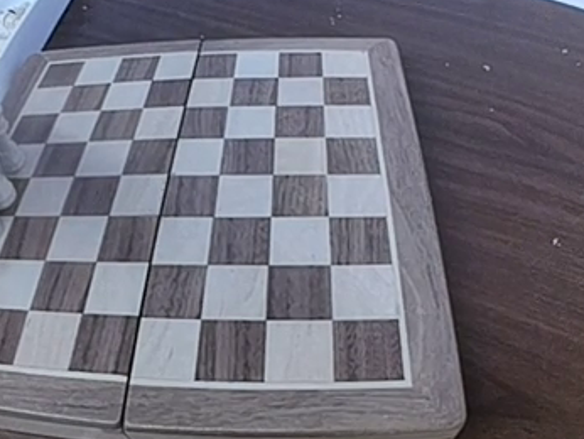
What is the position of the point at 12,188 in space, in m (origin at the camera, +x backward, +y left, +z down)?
(-0.306, 0.162, -0.017)

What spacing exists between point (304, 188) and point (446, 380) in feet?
0.42

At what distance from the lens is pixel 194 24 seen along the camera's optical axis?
0.47m

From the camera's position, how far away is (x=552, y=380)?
0.26 metres

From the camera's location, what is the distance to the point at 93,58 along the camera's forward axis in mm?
402

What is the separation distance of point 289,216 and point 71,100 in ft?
0.61

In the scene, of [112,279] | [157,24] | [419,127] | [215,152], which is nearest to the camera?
[112,279]

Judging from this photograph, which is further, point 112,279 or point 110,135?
point 110,135

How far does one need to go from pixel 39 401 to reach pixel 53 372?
1.5 centimetres

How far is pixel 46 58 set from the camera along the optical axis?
40.7 centimetres

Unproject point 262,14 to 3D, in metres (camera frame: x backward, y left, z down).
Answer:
(-0.482, 0.026, -0.180)

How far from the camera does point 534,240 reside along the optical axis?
312 millimetres

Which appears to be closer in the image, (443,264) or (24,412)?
(24,412)

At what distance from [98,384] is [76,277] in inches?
2.41

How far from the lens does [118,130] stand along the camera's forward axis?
0.34 metres

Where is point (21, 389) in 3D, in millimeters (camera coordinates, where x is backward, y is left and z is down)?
(-232, 122, 78)

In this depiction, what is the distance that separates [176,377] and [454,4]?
421 millimetres

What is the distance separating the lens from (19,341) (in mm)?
248

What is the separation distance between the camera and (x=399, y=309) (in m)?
0.26

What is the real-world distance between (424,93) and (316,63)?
82mm

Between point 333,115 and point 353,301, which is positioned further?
point 333,115

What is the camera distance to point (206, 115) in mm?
351

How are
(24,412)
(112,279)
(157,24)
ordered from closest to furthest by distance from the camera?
1. (24,412)
2. (112,279)
3. (157,24)
